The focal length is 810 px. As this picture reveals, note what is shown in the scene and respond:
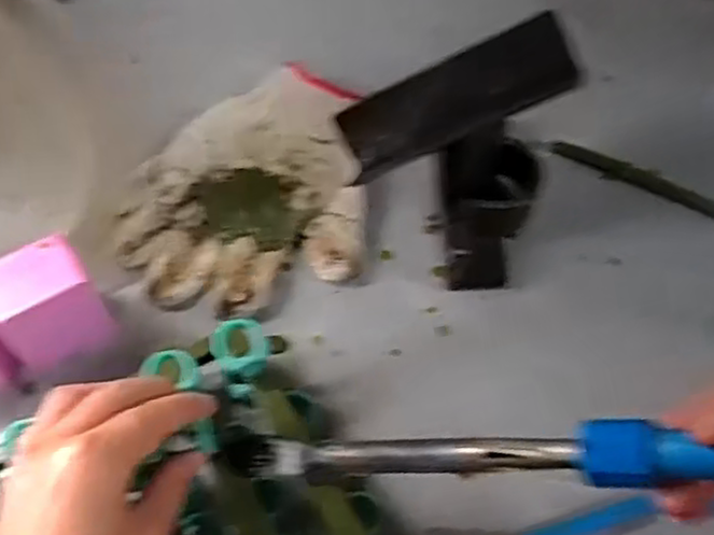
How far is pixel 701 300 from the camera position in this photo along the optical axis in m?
0.499

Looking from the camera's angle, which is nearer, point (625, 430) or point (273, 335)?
point (625, 430)

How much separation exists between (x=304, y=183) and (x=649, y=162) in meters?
0.255

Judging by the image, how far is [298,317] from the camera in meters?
0.492

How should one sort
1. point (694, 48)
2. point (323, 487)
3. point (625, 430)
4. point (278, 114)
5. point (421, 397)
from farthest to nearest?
point (694, 48)
point (278, 114)
point (421, 397)
point (323, 487)
point (625, 430)

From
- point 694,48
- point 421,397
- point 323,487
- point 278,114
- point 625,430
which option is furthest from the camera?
point 694,48

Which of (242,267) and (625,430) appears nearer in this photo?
(625,430)

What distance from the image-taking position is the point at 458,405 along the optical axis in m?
0.463

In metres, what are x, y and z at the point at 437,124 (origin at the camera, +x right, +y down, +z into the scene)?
(0.045, -0.082, 0.482)

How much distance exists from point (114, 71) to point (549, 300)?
0.376 metres

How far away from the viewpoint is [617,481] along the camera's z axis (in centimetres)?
29.7

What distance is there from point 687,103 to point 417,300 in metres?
0.262

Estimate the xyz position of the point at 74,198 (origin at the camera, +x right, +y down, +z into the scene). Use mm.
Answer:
(-159, -39, 452)

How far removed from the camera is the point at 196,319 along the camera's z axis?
0.485 m

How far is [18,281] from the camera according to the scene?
420 millimetres

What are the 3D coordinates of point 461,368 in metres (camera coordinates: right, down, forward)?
(0.060, 0.059, 0.473)

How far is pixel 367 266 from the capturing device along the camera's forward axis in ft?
1.637

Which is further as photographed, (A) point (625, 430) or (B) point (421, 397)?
(B) point (421, 397)

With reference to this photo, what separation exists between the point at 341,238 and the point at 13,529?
0.268 meters

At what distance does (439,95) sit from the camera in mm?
478

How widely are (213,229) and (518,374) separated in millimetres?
204

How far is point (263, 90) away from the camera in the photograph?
0.548 meters

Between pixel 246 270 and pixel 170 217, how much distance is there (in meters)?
0.066
